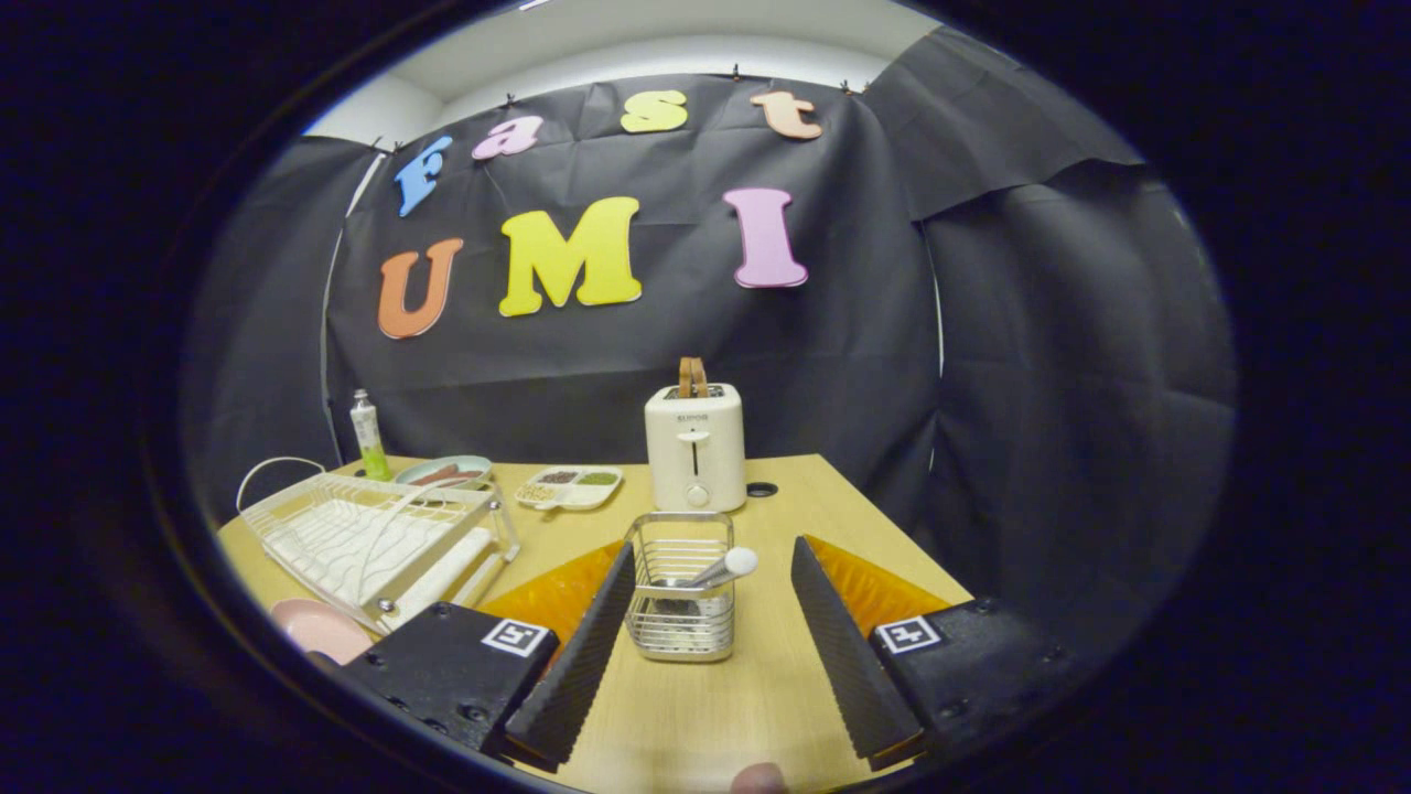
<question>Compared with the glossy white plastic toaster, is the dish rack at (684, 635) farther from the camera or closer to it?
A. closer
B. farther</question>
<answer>A. closer</answer>
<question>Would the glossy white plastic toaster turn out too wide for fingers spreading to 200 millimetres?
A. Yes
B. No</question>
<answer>B. No</answer>
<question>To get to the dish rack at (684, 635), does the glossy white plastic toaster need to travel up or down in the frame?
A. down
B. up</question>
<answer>A. down</answer>
